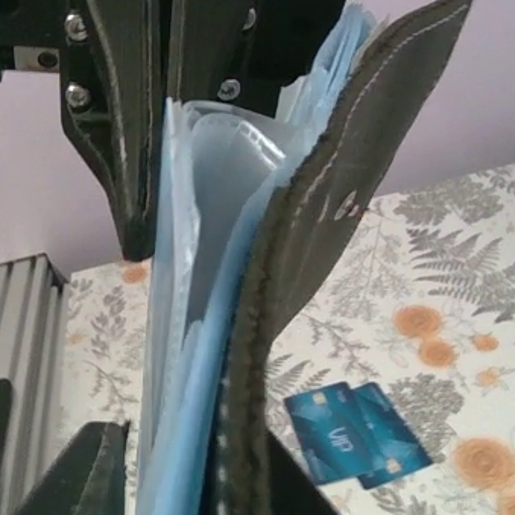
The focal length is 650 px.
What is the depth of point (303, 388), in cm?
53.9
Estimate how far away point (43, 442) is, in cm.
55.3
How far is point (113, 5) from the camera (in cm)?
13.6
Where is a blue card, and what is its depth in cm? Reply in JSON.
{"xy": [406, 459], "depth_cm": 46.2}
